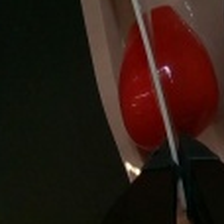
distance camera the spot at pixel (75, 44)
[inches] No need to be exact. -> About 9in.
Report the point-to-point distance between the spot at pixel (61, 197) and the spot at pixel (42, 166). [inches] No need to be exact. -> About 1in.
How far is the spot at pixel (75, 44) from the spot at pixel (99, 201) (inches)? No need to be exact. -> About 3in.
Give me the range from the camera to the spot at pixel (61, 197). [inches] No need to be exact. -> About 9in.
